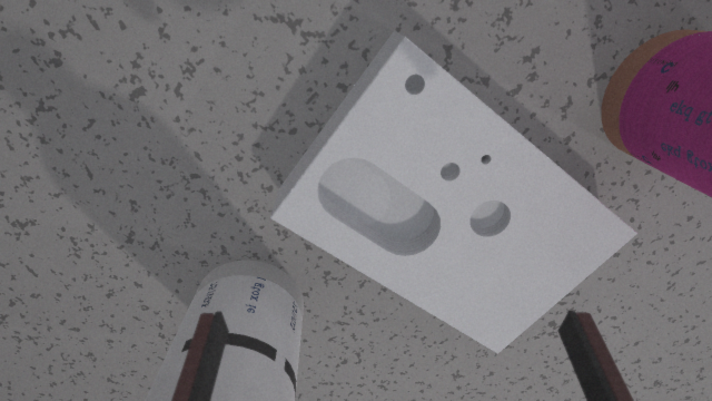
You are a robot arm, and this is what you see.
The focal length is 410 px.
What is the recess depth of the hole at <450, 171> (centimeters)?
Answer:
0.6 centimetres
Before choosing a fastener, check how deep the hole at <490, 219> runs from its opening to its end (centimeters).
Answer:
0.8 centimetres
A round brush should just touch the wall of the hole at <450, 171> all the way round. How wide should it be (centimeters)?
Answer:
0.9 centimetres
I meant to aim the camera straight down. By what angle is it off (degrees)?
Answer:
26 degrees
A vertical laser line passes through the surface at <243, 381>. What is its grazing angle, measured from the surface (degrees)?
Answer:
0 degrees
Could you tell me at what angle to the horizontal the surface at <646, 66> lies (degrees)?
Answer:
89 degrees
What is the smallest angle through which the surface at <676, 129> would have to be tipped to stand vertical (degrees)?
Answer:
0 degrees
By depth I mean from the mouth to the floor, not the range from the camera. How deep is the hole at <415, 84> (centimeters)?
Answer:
0.9 centimetres
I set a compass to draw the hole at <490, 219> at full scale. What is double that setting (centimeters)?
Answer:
2.0 centimetres
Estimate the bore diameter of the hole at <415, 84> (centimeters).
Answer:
0.8 centimetres
